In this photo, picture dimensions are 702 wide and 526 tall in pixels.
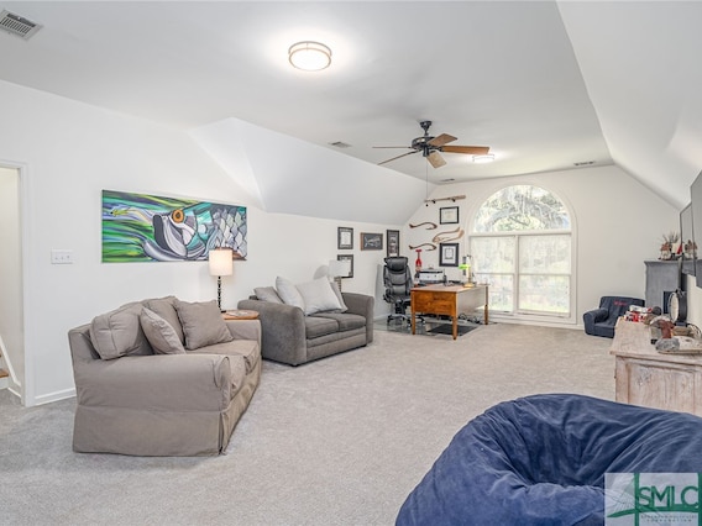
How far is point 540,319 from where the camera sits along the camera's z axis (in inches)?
280

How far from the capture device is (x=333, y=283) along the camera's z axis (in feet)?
18.9

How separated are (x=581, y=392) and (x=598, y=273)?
3.55 m

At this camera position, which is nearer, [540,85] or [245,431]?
[245,431]

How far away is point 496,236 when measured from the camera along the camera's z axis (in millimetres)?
7520

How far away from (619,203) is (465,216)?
7.69 ft

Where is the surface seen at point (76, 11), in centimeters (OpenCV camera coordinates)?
(-152, -139, 225)

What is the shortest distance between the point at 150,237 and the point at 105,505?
2.72 m

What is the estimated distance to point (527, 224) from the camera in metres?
7.25

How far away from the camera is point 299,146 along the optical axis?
4.96 meters

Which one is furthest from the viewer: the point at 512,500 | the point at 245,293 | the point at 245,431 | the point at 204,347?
the point at 245,293

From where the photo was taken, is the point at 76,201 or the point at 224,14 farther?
the point at 76,201

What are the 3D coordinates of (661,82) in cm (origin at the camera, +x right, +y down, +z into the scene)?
(160, -93, 221)

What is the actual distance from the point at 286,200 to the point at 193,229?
1.42 m

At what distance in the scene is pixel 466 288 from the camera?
20.6 ft

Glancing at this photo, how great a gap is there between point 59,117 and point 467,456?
4008mm

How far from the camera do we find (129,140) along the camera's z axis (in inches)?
156

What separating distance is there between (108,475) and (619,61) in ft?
11.9

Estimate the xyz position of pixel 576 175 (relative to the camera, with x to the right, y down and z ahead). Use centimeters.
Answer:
(356, -138, 675)

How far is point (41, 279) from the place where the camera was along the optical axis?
11.0ft

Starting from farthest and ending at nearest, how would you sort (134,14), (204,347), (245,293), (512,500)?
(245,293), (204,347), (134,14), (512,500)

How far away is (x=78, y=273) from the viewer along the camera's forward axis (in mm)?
3589

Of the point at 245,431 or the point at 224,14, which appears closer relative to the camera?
the point at 224,14
